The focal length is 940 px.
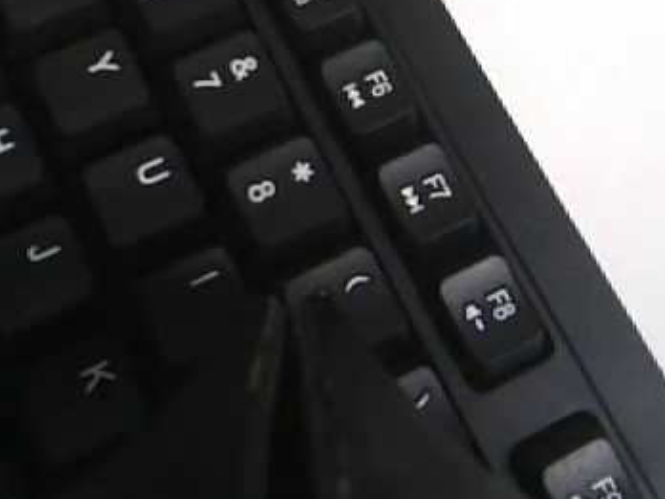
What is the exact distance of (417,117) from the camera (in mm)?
151

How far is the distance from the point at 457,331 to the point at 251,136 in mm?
43

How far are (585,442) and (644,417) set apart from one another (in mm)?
11

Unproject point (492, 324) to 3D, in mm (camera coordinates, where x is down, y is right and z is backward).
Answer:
(11, 23, -143)

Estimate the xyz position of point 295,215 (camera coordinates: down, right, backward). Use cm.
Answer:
(-0.5, -0.6, -14.3)

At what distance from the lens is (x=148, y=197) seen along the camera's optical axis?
0.141m

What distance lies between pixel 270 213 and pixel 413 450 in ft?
0.219

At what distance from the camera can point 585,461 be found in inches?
5.55

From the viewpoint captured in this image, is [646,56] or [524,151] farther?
[646,56]

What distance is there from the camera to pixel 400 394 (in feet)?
0.305

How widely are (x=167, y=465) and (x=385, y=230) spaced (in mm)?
75

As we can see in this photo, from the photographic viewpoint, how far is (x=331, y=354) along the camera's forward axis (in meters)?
0.100

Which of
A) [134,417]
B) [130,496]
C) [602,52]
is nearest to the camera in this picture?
[130,496]

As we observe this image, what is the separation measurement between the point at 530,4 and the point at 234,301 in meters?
0.087

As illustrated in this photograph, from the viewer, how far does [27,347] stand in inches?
5.35

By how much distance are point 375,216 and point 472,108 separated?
0.025m

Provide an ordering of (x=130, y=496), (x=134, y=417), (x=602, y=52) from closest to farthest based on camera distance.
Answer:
(x=130, y=496), (x=134, y=417), (x=602, y=52)

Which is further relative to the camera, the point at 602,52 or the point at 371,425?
the point at 602,52

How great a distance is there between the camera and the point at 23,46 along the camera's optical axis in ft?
0.474

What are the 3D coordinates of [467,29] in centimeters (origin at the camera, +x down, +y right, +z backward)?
(-4.2, 2.6, -17.9)

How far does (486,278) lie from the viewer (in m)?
0.144

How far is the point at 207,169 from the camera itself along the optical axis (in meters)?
0.144
